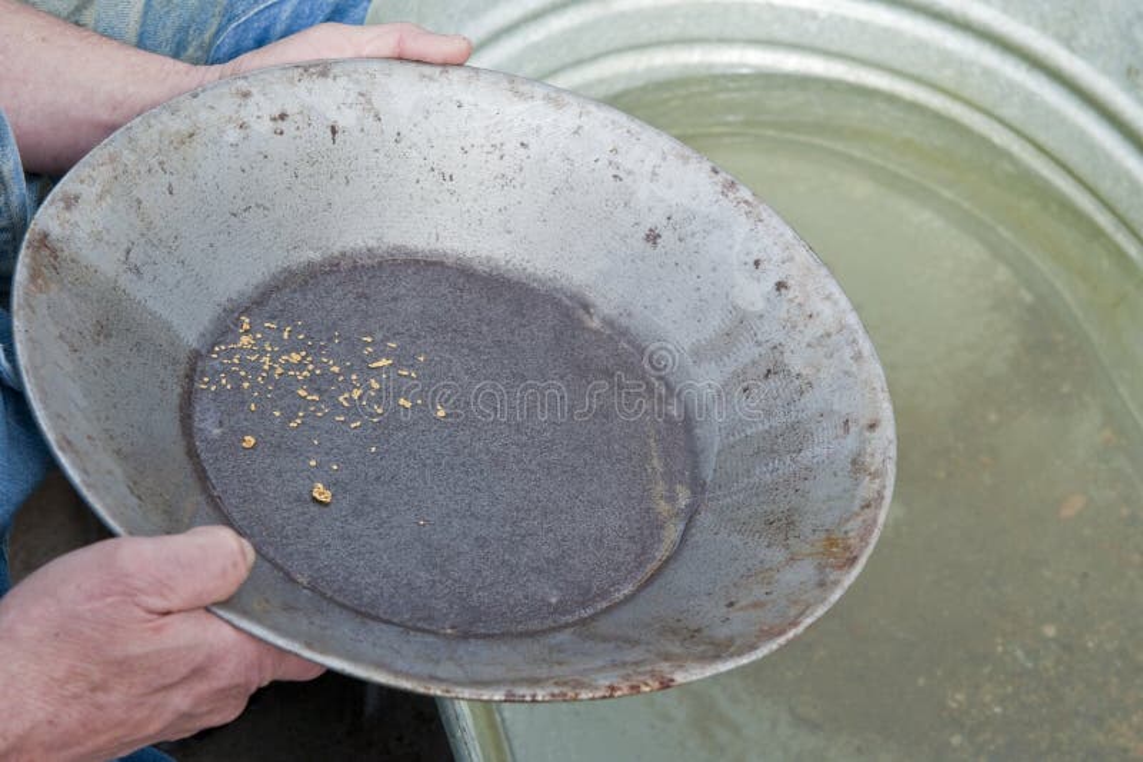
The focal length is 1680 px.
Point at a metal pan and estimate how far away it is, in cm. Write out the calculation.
Pixel: (457, 376)
Opposite edges: (29, 240), (879, 512)
Size in pixels = sqrt((879 - 29)^2 + (512 - 240)^2) = 892 px
Actual size ≈ 36.0 cm
Depth = focal length * actual size / size in pixels = 1680 * 36.0 / 892 = 67.8 cm
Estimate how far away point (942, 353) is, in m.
1.006
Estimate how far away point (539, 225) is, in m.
0.747
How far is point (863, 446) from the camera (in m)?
0.650
